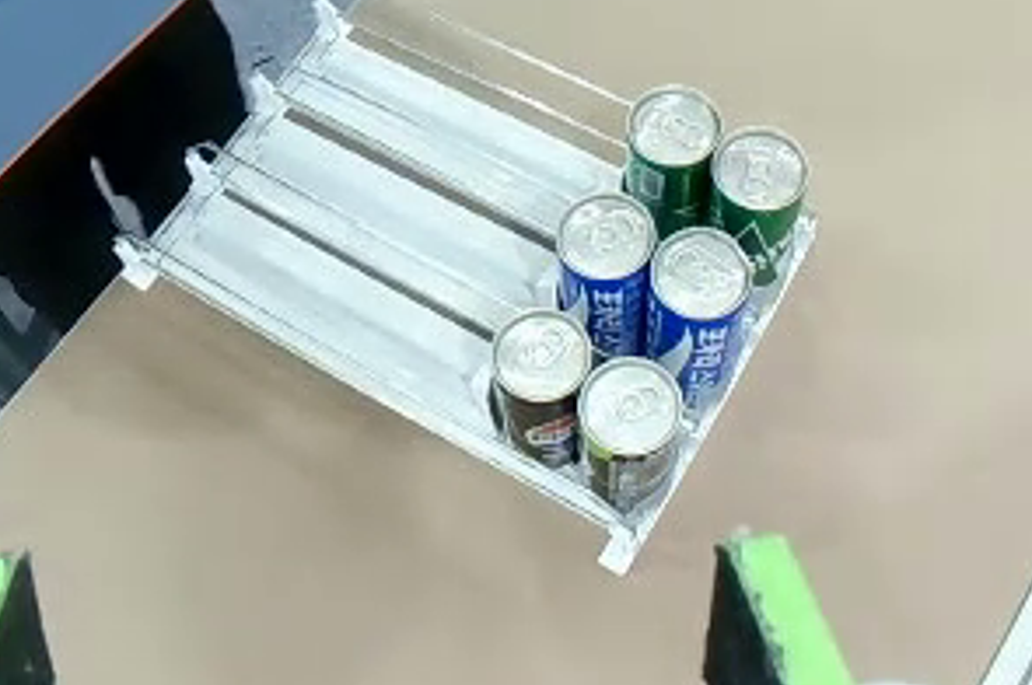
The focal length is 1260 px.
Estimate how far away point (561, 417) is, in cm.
64.2
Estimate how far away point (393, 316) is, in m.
0.784
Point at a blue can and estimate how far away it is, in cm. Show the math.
Position in the image: (697, 291)
Endpoints: (650, 318), (748, 326)
Span in the image = √((748 - 650)² + (326 - 318)²) = 98 px
True span ≈ 5.1 cm
Depth = focal length × true span / span in the image = 1260 × 5.1 / 98 = 65.6 cm
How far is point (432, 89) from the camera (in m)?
0.867
